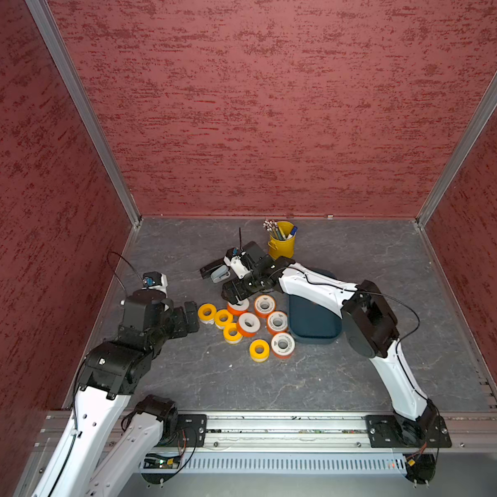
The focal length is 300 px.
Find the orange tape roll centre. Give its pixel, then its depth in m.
(248, 324), 0.921 m
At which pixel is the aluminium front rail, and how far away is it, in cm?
(224, 431), 76.6 cm
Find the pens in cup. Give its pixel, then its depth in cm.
(271, 225), 97.8 cm
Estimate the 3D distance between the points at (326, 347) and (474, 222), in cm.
63.0
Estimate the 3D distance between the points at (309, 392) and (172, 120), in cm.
90.2
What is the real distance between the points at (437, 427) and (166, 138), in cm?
114.4
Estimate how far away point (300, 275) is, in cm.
66.7
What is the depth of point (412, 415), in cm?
63.5
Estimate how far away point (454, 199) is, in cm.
107.4
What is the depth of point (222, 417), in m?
0.787
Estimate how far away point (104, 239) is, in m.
1.047
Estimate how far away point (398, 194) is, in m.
1.187
